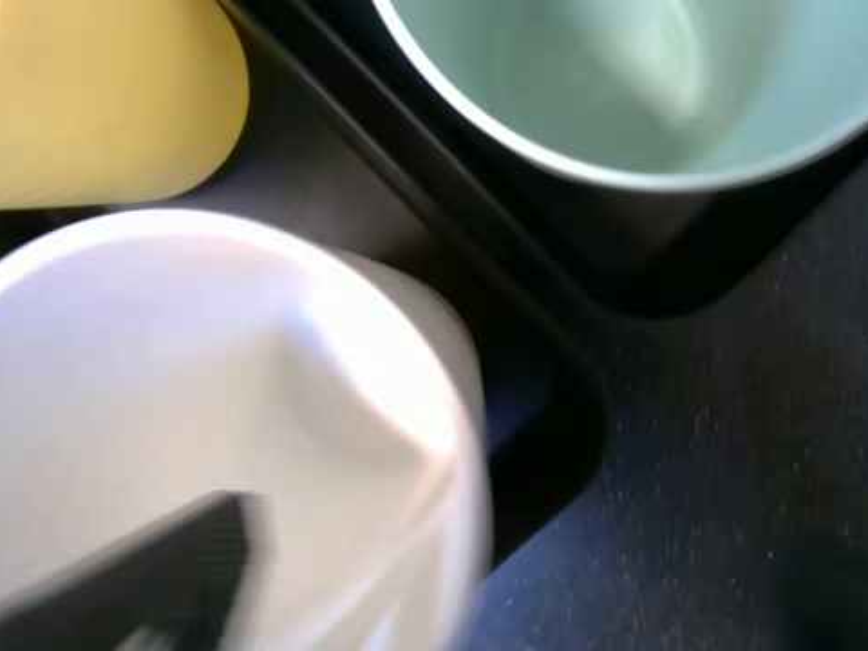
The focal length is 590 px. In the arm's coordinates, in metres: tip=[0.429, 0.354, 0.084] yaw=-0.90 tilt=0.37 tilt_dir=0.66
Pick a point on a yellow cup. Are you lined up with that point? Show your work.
Yellow cup: pixel (94, 87)
Where the gripper would land: (515, 434)
Error right in the picture ≈ -0.061 m
Error up in the picture ≈ 0.068 m
Picture right, in the arm's axes = (cos(yaw), sin(yaw)) = (cos(-0.90), sin(-0.90)) = (0.622, -0.783)
Picture up, in the arm's axes = (-sin(yaw), cos(yaw)) = (0.783, 0.622)
Move = error right * picture right + error up * picture up = -0.061 * (0.622, -0.783) + 0.068 * (0.783, 0.622) = (0.015, 0.090) m
Target = tip + move = (0.429, 0.354) + (0.015, 0.090) = (0.444, 0.444) m
Distance to move = sqrt(0.015^2 + 0.090^2) = 0.091 m
Lined up (within 0.02 m)? 0.091 >= 0.02, so no
